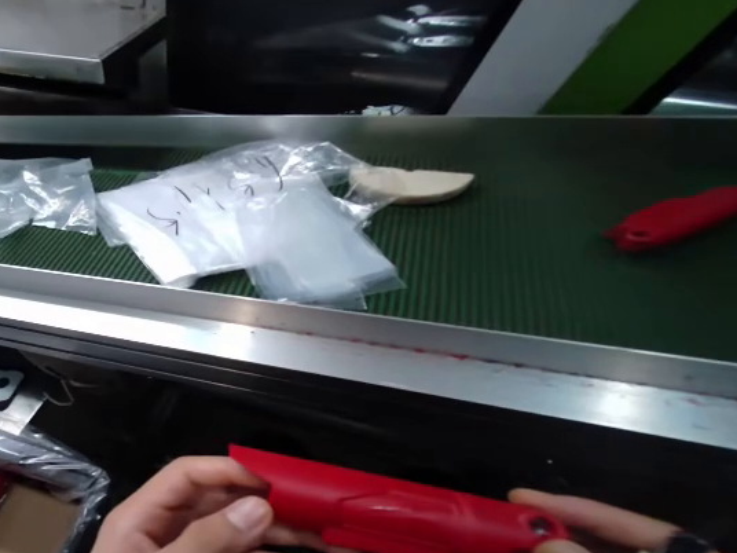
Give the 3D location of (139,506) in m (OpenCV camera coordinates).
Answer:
(-0.083, 0.124, 0.146)

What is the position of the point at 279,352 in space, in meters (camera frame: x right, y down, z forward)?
(-0.053, 0.066, 0.298)

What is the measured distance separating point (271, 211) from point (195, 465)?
29.7cm

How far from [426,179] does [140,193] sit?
25.4 cm

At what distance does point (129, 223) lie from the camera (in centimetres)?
36.8

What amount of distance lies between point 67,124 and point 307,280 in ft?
1.553

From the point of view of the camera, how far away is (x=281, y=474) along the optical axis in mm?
166

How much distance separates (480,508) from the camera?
0.189 m

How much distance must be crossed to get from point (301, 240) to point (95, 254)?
0.592ft

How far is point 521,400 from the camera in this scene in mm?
306

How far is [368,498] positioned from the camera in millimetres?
172

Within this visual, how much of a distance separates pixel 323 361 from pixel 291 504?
0.146 m

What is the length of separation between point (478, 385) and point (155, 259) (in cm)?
25.5

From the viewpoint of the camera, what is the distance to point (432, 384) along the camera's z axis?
0.302 meters

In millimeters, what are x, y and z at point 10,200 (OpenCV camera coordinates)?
(-278, -94, 298)

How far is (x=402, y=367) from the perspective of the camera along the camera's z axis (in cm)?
30.6

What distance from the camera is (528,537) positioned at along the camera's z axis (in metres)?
0.187

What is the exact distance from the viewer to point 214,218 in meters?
0.385
